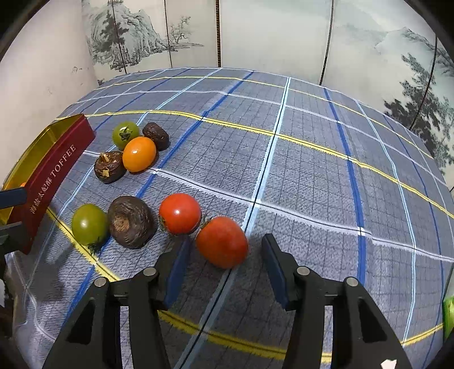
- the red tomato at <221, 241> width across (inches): 1.3
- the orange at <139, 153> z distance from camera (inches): 6.1
